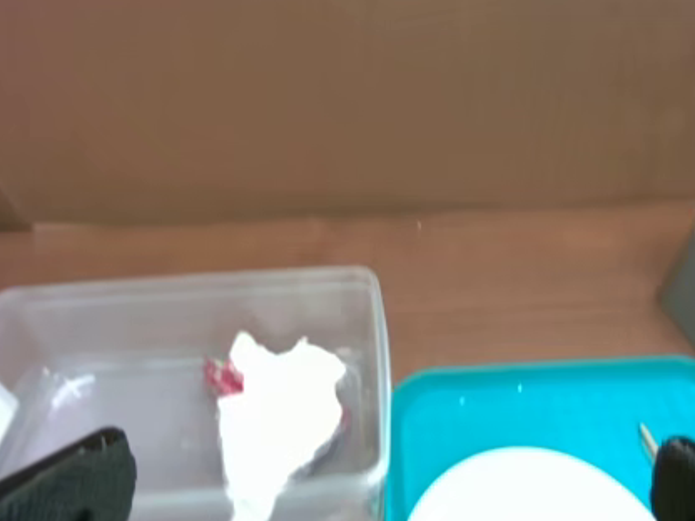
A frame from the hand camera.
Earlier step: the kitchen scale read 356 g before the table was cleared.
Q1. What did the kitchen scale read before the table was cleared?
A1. 356 g

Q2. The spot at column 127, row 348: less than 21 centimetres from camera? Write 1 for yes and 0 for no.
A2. 0

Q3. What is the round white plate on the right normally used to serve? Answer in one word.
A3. Food

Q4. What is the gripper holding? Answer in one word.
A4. Nothing

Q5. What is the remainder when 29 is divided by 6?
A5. The remainder is 5, because 6 times 4 is 24 and 29 minus 24 is 5.

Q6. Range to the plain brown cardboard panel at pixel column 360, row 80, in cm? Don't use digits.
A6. Fifty-six centimetres.

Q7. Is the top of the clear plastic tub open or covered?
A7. Open at the top

